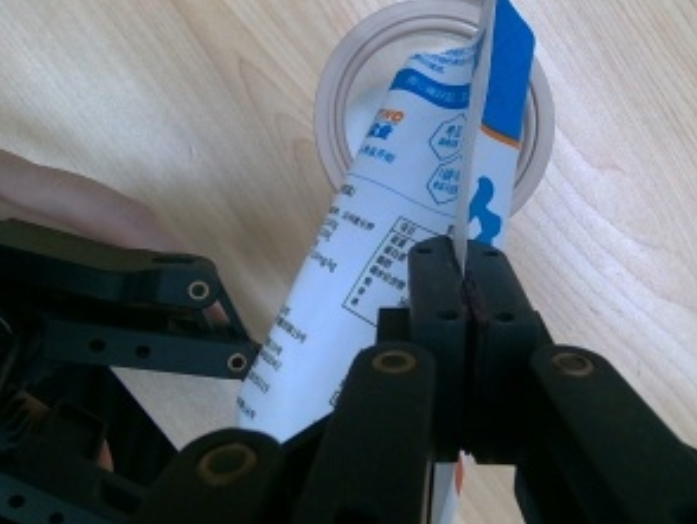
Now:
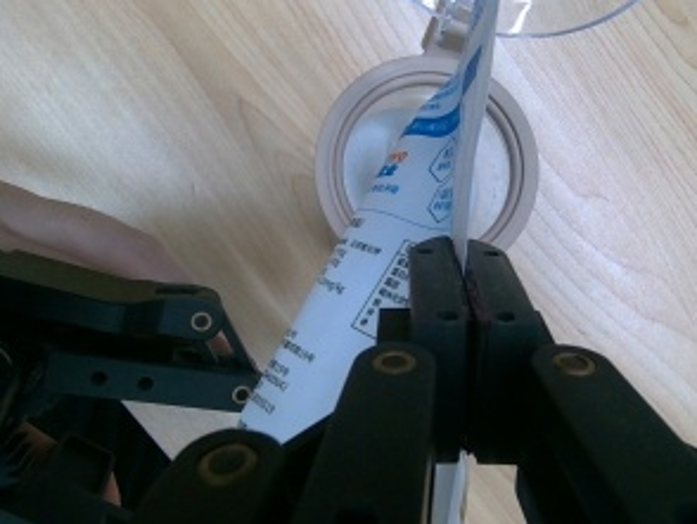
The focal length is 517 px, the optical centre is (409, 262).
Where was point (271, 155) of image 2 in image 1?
[272, 118]
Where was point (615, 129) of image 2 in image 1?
[633, 97]
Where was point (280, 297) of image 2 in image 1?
[279, 266]
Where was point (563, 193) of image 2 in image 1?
[577, 164]
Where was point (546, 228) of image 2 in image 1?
[559, 201]
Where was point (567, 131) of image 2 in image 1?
[583, 99]
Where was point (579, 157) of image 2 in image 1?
[595, 127]
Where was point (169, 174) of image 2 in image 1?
[166, 136]
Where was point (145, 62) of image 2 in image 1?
[142, 18]
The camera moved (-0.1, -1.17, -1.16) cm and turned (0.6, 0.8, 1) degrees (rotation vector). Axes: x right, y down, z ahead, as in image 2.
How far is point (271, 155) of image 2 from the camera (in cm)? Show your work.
In image 1: (272, 118)
Lens distortion: small
Without the rotation = (272, 118) rotated by (-0.6, -0.8, -1) degrees = (262, 126)
Parallax in y = 126 − 155 = -29 px
Pixels from centre = 126 − 262 = -136 px
Depth = (focal length × move down − pixels from centre × move ahead) / parallax = (517 × (-1.17) − (-136) × (-1.16)) / (-29) = (-604.89 − 157.76) / (-29) = -762.65 / (-29) = 26.3 cm
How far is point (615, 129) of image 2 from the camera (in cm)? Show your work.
In image 1: (633, 97)
Lens distortion: small
Without the rotation = (633, 97) rotated by (-0.6, -0.8, -1) degrees = (621, 100)
Parallax in y = 100 − 129 = -29 px
Pixels from centre = 100 − 262 = -162 px
Depth = (focal length × move down − pixels from centre × move ahead) / parallax = (517 × (-1.17) − (-162) × (-1.16)) / (-29) = (-604.89 − 187.92) / (-29) = -792.81 / (-29) = 27.3 cm
